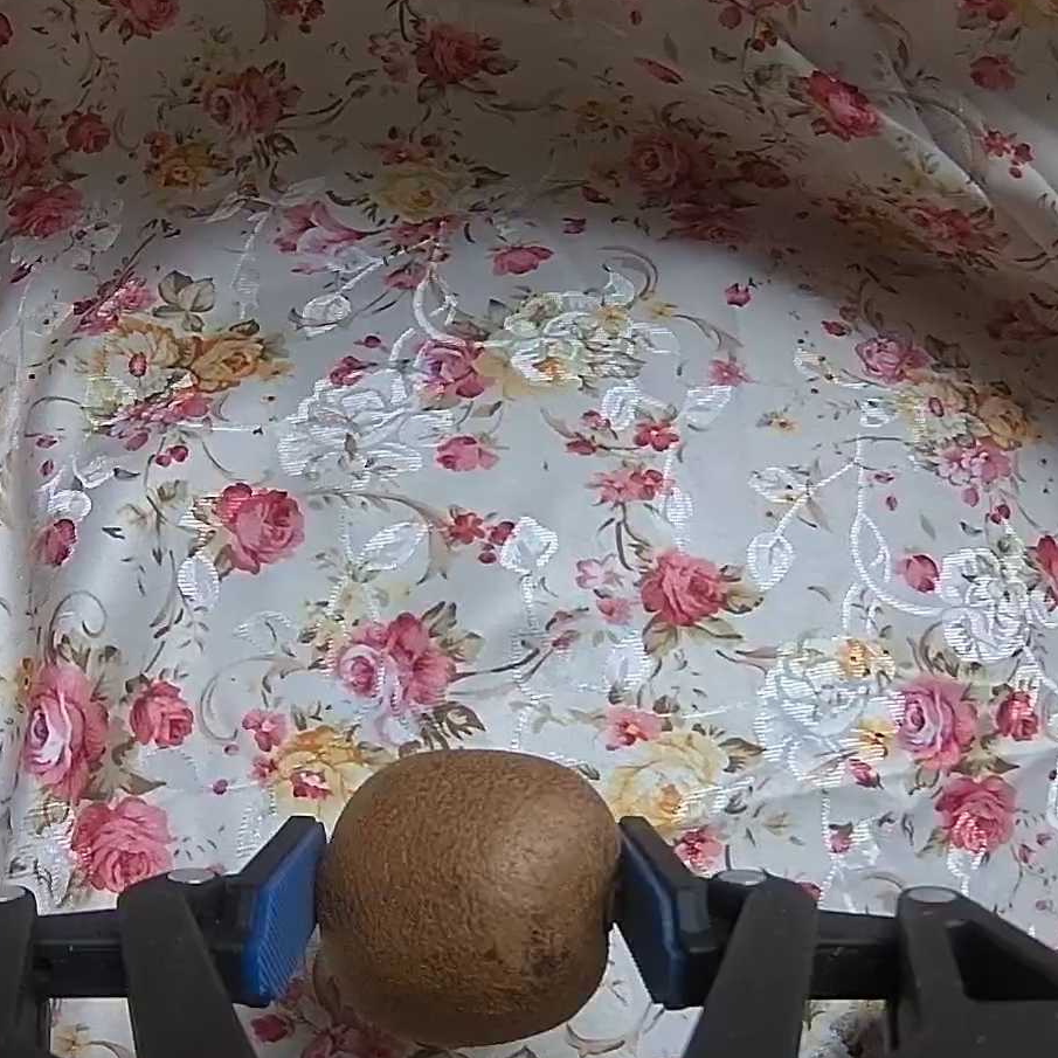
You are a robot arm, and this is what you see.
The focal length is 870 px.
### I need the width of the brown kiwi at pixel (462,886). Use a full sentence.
The real width of the brown kiwi at pixel (462,886) is roughly 1.7 inches.

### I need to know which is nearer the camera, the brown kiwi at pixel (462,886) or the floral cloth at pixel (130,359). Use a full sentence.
Of the brown kiwi at pixel (462,886) and the floral cloth at pixel (130,359), nearest the camera position is the brown kiwi.

